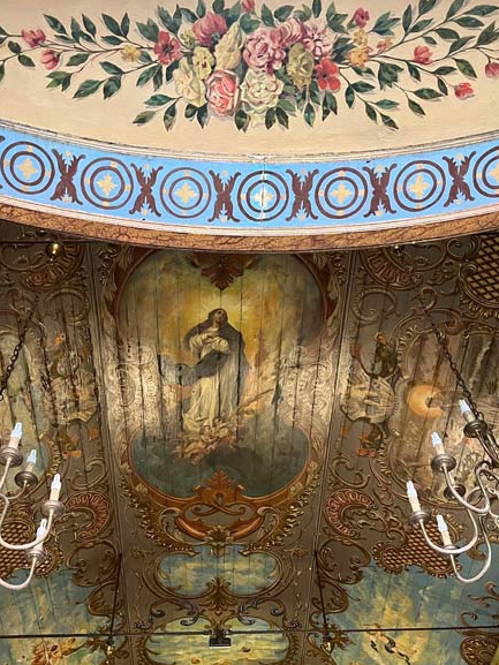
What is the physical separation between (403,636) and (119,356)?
4.28 metres

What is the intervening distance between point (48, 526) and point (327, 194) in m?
2.65

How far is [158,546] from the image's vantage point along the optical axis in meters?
7.30

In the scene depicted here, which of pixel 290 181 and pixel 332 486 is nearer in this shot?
pixel 290 181

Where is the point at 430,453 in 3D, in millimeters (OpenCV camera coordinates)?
(1555, 1043, 6397)

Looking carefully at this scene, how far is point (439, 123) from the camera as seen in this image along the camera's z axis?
15.7 ft

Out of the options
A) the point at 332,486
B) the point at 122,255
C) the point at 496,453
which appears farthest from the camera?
the point at 332,486

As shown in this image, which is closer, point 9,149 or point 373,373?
point 9,149

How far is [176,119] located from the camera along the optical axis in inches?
188

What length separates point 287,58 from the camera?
4575 millimetres

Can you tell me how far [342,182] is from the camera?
4.84 m

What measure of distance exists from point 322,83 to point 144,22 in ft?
3.69

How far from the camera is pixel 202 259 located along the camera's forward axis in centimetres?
562

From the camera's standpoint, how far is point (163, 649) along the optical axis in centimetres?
839

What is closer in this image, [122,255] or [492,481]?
[492,481]

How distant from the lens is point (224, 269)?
568cm

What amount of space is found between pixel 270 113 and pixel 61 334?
2.31 m

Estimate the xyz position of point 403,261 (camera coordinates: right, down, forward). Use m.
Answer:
(1.13, -0.52, 5.52)

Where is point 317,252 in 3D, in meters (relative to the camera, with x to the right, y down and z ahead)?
(0.50, -0.58, 5.55)

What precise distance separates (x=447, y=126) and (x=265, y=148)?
114cm

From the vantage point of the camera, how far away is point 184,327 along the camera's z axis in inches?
232

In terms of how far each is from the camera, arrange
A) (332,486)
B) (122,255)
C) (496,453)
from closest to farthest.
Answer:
(496,453) → (122,255) → (332,486)

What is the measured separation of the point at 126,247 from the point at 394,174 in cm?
193
